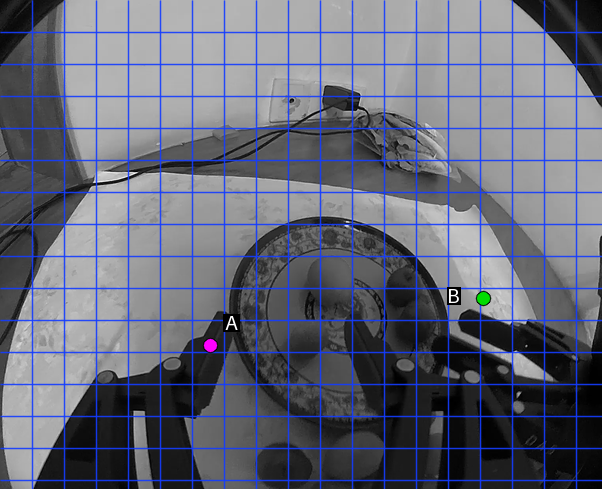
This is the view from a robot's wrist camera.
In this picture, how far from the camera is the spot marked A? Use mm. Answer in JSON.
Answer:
{"estimate_mm": 84}
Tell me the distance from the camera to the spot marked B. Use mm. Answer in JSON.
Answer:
{"estimate_mm": 219}
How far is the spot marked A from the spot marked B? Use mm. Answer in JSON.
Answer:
{"estimate_mm": 288}
